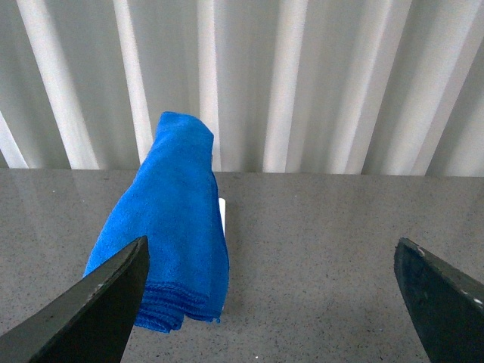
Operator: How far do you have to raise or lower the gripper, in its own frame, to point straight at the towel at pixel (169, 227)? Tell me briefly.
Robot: It's 3.9 in down in the gripper's frame.
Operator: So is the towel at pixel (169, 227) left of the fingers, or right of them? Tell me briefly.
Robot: Pretty sure it's left.
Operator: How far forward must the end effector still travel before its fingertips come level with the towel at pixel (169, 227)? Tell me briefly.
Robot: 5.5 in in the pointing direction.
